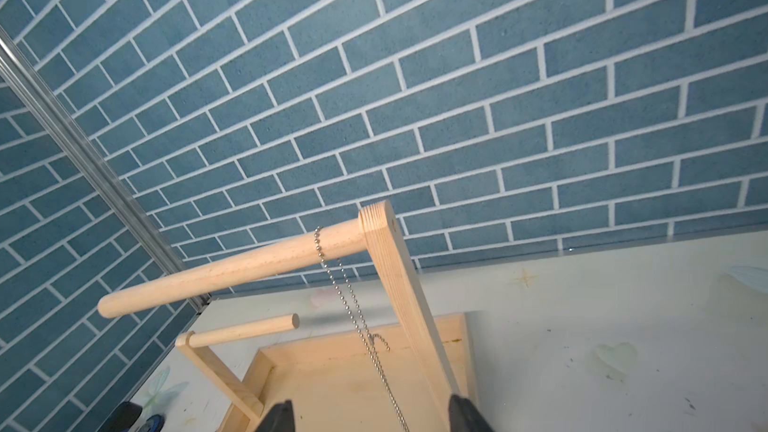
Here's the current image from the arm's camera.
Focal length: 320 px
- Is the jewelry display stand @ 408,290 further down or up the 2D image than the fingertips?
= up
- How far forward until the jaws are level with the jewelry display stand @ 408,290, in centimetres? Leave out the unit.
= 9.1
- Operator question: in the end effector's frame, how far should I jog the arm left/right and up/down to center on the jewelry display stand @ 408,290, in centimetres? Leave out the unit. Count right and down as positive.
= (2.6, 2.5)
